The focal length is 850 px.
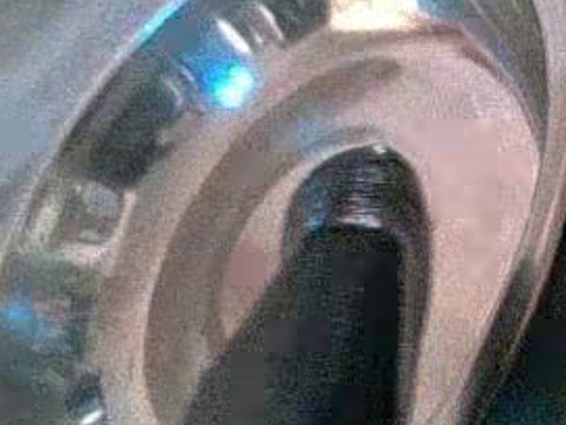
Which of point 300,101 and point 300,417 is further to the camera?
point 300,101

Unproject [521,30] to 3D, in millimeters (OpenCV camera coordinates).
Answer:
(42, -32, 143)

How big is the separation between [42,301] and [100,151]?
0.039 meters

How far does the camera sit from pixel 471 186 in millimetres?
150

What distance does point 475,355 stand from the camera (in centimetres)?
9.8

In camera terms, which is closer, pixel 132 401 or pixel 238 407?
pixel 238 407

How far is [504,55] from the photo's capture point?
156mm

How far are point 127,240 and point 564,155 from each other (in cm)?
13.6

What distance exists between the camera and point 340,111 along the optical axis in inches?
7.51

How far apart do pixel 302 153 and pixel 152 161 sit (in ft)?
0.154

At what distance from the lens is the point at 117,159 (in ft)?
0.736

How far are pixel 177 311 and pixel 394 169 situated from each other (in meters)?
0.109

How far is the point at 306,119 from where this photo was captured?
0.652 feet

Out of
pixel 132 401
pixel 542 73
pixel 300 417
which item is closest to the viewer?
pixel 300 417

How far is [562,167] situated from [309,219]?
3.7cm

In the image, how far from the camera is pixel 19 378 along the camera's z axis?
0.201 meters

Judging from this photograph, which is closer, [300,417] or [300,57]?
[300,417]

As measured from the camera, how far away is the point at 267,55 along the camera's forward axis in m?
0.212

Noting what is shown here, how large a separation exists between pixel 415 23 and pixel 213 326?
0.079m

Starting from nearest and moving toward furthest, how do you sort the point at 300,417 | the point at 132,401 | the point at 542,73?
1. the point at 300,417
2. the point at 542,73
3. the point at 132,401

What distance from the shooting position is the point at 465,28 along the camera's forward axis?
0.559 feet

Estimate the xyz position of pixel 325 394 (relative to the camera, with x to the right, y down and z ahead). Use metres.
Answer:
(0.003, 0.013, 0.063)

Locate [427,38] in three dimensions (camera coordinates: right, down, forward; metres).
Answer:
(0.032, -0.038, 0.181)
